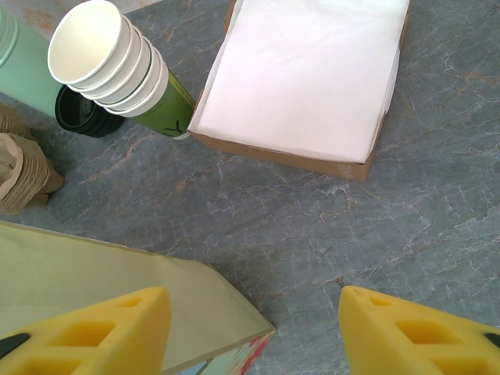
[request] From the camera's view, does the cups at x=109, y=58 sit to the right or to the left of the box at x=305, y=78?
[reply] left
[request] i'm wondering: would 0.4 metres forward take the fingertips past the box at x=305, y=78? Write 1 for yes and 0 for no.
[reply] 1
